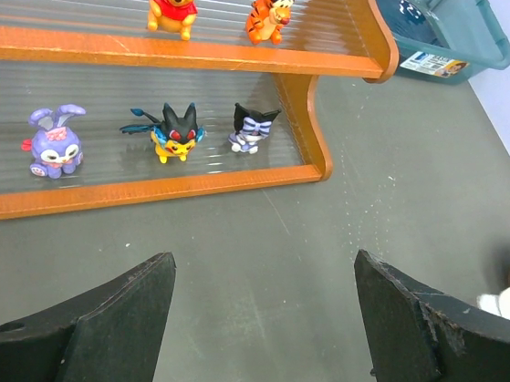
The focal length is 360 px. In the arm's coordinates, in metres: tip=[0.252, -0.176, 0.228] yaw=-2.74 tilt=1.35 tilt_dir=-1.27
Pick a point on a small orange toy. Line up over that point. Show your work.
Small orange toy: at (269, 15)
Going straight down, the gripper lands at: (173, 330)
Offset right in the picture ~ 0.015 m
Offset up in the picture ~ 0.199 m
Picture right, in the arm's axes = (cos(yaw), sin(yaw)) = (cos(-2.74), sin(-2.74)) = (-0.920, -0.391)
Picture up, in the arm's axes = (-sin(yaw), cos(yaw)) = (0.391, -0.920)
Move = offset right * picture right + offset up * picture up = 0.015 * (-0.920, -0.391) + 0.199 * (0.391, -0.920) = (0.064, -0.189) m
Target = tip + move = (0.252, -0.176) + (0.064, -0.189) = (0.316, -0.365) m
Length of the move = sqrt(0.064**2 + (-0.189)**2) = 0.200 m
Lined up before the move (within 0.02 m)? 0.200 >= 0.02, so no
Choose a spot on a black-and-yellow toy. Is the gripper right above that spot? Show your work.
Black-and-yellow toy: at (176, 136)
Going straight down, the gripper lands at: (173, 330)
Offset right in the picture ~ -0.028 m
Offset up in the picture ~ 0.156 m
Picture right, in the arm's axes = (cos(yaw), sin(yaw)) = (cos(-2.74), sin(-2.74)) = (-0.920, -0.391)
Picture up, in the arm's axes = (-sin(yaw), cos(yaw)) = (0.391, -0.920)
Move = offset right * picture right + offset up * picture up = -0.028 * (-0.920, -0.391) + 0.156 * (0.391, -0.920) = (0.087, -0.133) m
Target = tip + move = (0.252, -0.176) + (0.087, -0.133) = (0.339, -0.309) m
Length of the move = sqrt(0.087**2 + (-0.133)**2) = 0.159 m
Lined up (within 0.02 m)? 0.159 >= 0.02, so no
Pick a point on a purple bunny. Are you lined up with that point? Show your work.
Purple bunny: at (57, 148)
Going straight down, the gripper lands at: (173, 330)
Offset right in the picture ~ -0.118 m
Offset up in the picture ~ 0.123 m
Picture right, in the arm's axes = (cos(yaw), sin(yaw)) = (cos(-2.74), sin(-2.74)) = (-0.920, -0.391)
Picture up, in the arm's axes = (-sin(yaw), cos(yaw)) = (0.391, -0.920)
Move = offset right * picture right + offset up * picture up = -0.118 * (-0.920, -0.391) + 0.123 * (0.391, -0.920) = (0.157, -0.067) m
Target = tip + move = (0.252, -0.176) + (0.157, -0.067) = (0.409, -0.243) m
Length of the move = sqrt(0.157**2 + (-0.067)**2) = 0.171 m
Lined up (within 0.02 m)? 0.171 >= 0.02, so no
